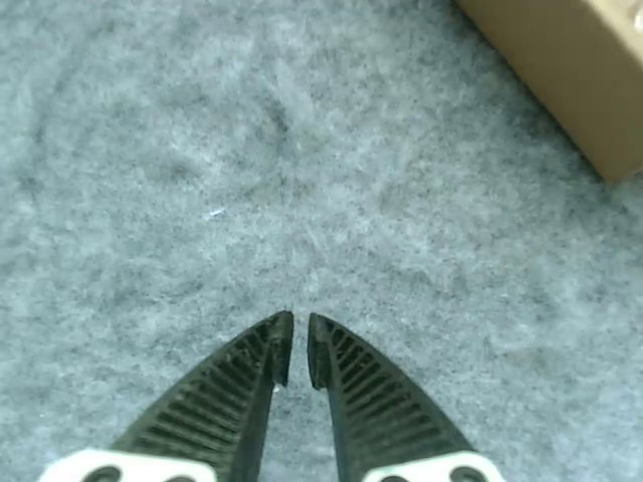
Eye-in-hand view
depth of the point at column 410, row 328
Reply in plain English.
Around 13.9cm.
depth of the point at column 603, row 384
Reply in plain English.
Around 13.4cm.
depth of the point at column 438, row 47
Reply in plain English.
Around 15.3cm.
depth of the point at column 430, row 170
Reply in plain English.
Around 14.6cm.
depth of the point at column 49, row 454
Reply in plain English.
Around 13.7cm.
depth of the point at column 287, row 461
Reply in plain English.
Around 13.4cm.
